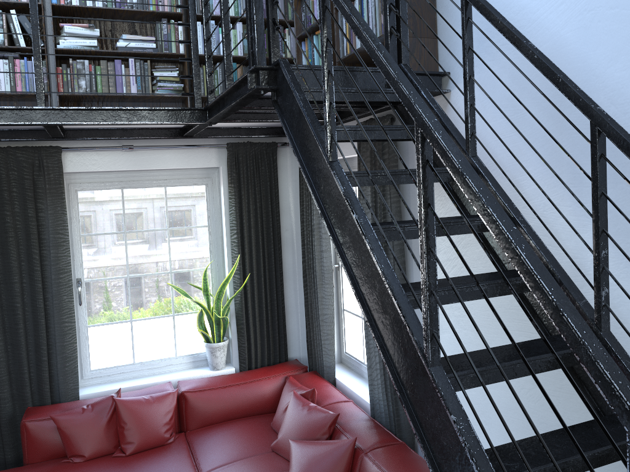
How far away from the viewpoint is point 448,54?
2.56m

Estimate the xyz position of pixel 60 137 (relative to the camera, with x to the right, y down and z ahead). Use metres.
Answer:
(-1.76, -0.53, 3.78)

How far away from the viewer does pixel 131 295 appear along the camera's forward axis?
420 centimetres

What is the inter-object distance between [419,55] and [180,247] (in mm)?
2547

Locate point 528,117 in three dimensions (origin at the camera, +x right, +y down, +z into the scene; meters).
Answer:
(0.83, -0.38, 2.12)

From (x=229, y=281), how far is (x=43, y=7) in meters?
2.24

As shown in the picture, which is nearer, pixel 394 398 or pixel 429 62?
pixel 429 62

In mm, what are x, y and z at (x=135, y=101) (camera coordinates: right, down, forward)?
(-1316, -823, 3986)

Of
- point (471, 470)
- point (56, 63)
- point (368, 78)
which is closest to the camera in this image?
point (471, 470)

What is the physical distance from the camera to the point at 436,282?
131 centimetres

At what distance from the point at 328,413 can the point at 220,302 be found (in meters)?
1.33

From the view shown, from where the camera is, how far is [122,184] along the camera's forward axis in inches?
162

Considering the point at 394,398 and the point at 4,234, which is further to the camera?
the point at 4,234

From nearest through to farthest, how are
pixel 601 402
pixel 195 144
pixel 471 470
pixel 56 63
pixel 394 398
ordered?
pixel 471 470 < pixel 601 402 < pixel 394 398 < pixel 56 63 < pixel 195 144

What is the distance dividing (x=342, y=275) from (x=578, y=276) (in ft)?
7.79

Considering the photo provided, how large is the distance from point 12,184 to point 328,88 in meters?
2.82

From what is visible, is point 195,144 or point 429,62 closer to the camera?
point 429,62

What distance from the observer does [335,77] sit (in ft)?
7.62

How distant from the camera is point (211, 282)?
4408mm

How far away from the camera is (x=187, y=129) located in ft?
13.2

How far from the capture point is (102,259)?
162 inches

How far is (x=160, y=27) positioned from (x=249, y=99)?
68.7 inches

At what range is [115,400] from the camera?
350 centimetres
